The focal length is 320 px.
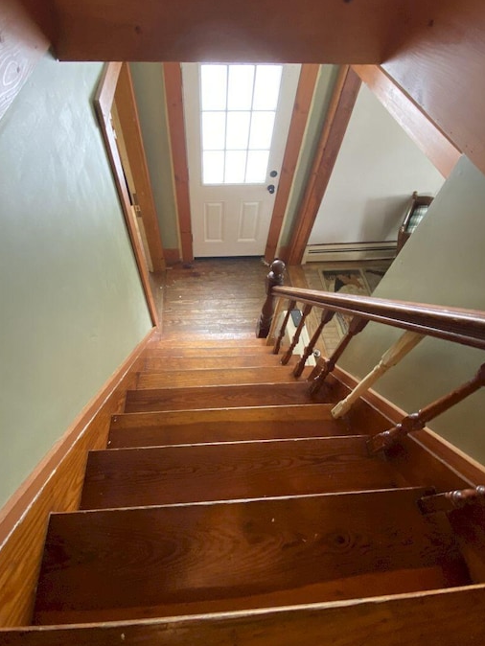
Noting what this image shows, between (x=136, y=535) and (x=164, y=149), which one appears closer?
(x=136, y=535)

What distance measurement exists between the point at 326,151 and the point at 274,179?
51 centimetres

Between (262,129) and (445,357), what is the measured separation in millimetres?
2384

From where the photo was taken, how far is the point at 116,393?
54.9 inches

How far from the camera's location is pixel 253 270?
3.58 metres

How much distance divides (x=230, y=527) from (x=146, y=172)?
2.69 m

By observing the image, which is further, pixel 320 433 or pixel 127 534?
pixel 320 433

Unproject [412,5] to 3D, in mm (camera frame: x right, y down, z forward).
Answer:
(379, -716, 678)

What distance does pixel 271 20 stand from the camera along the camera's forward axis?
2.26 feet

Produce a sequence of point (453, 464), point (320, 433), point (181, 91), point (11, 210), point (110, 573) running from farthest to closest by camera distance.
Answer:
point (181, 91) → point (320, 433) → point (453, 464) → point (110, 573) → point (11, 210)

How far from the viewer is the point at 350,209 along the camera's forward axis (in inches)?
127

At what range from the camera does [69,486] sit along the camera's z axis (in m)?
0.89

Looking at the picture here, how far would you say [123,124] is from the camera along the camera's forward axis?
227 cm

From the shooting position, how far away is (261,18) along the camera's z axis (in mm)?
682

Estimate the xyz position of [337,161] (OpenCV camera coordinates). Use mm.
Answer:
(840, -1459, 2772)

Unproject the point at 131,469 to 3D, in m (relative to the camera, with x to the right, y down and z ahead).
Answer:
(-0.35, 0.45, 1.00)

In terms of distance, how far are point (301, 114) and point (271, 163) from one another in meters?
0.46

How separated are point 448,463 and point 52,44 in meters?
1.48

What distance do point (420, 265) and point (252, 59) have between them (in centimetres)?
90

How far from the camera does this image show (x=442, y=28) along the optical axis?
0.62 m

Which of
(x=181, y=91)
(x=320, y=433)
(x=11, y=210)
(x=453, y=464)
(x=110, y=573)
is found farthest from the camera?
(x=181, y=91)

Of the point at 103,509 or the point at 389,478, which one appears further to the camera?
the point at 389,478

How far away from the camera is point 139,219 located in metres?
3.00
